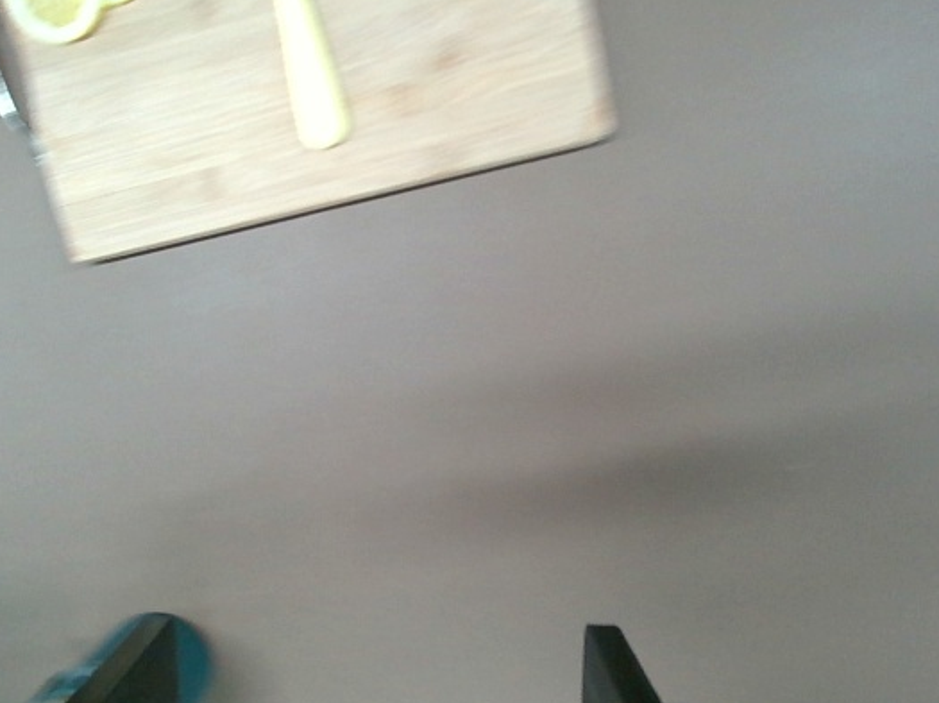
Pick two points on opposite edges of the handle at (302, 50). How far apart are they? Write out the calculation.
Real size ≈ 2.6 cm
Opposite edges: (284, 54), (328, 45)
Size in the image = √((328 - 284)² + (54 - 45)²) = 45 px
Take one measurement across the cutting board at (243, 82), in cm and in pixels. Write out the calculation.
Real size ≈ 34.2 cm
Opposite edges: (37, 131), (592, 0)
Size in the image = √((592 - 37)² + (131 - 0)²) = 570 px
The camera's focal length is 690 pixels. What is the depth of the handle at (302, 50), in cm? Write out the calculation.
Distance = focal length × real size / size in the image = 690 × 2.6 / 45 = 39.9 cm
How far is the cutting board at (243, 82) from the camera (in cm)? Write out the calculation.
Distance = focal length × real size / size in the image = 690 × 34.2 / 570 = 41.4 cm
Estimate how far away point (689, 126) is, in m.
0.405
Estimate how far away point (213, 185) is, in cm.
42.0
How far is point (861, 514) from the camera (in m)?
0.435
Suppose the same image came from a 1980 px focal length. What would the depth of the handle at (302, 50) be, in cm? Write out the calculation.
Distance = focal length × real size / size in the image = 1980 × 2.6 / 45 = 114.4 cm
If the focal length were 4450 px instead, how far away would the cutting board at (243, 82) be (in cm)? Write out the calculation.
Distance = focal length × real size / size in the image = 4450 × 34.2 / 570 = 267.0 cm
